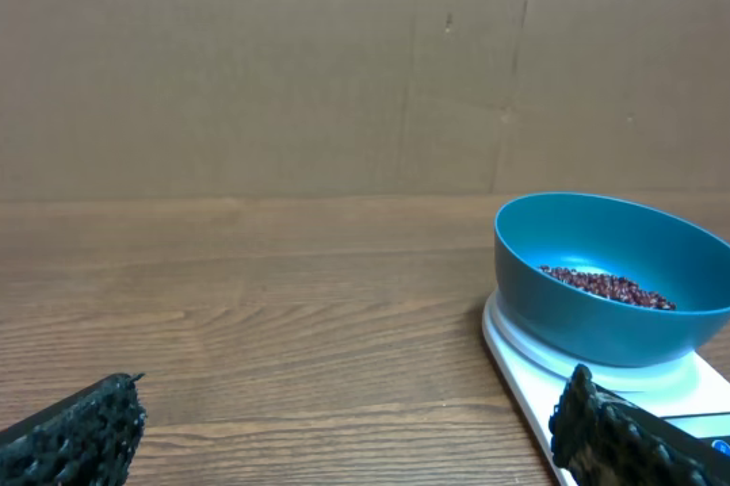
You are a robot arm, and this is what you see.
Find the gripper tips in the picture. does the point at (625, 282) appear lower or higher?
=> higher
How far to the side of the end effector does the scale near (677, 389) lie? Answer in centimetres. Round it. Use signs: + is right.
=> 22
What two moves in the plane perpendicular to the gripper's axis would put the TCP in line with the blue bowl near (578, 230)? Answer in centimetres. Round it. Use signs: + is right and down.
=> [20, 9]
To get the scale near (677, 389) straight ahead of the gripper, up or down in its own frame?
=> down
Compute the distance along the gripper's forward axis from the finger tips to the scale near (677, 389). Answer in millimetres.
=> 153
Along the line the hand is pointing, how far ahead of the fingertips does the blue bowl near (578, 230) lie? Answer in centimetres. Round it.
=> 29
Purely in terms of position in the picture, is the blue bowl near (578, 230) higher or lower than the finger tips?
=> higher
